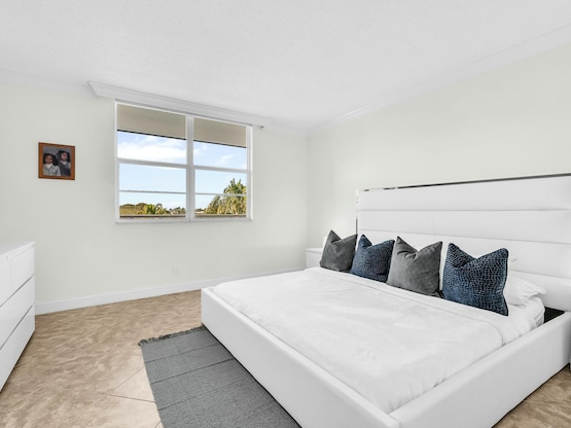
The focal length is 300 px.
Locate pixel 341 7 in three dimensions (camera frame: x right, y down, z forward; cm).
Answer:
(40, -147, 212)

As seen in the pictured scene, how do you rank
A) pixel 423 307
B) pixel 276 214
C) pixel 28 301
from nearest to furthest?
pixel 423 307 < pixel 28 301 < pixel 276 214

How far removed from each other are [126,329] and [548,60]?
174 inches

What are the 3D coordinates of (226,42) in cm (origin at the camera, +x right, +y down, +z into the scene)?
(-50, -146, 255)

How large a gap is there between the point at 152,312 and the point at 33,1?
2.86m

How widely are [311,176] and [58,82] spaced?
11.8 ft

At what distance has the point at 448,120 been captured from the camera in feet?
10.3

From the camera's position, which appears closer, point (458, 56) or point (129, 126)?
point (458, 56)

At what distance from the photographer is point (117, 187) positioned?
12.3ft

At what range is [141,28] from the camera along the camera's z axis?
2.37 meters

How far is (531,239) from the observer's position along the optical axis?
242 centimetres

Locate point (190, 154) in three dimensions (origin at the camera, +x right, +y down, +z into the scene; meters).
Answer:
(-1.33, -0.83, 4.21)

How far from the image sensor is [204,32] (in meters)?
2.42

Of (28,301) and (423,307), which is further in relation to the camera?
(28,301)

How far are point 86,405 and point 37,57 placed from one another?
3.03m

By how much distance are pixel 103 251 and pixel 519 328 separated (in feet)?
13.4

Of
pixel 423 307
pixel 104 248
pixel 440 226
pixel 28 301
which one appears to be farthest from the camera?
pixel 104 248

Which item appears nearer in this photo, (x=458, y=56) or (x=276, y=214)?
(x=458, y=56)

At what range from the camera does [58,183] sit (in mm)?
3399

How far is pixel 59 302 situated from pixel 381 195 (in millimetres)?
3942

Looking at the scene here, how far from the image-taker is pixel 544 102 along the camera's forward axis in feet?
8.10

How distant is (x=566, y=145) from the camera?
2.35 metres

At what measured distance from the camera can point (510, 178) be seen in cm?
259
